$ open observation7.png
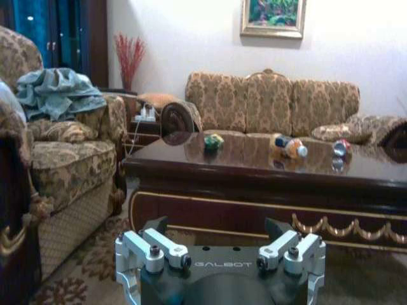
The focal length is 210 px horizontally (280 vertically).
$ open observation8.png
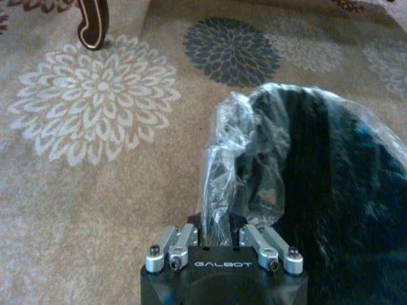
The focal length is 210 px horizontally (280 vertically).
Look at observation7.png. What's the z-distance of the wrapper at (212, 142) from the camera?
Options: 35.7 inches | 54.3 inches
35.7 inches
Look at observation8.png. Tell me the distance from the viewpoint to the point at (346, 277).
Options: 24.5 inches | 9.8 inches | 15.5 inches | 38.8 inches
9.8 inches
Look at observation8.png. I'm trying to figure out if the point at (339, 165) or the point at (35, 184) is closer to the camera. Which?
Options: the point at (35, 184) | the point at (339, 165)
the point at (339, 165)
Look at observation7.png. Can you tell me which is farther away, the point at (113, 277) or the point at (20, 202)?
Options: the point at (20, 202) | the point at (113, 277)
the point at (113, 277)
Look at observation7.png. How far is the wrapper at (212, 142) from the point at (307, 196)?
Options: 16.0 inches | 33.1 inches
16.0 inches
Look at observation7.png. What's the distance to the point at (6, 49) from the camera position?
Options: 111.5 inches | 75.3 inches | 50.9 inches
50.9 inches
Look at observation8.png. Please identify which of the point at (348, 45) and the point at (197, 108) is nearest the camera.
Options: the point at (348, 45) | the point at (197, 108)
the point at (197, 108)
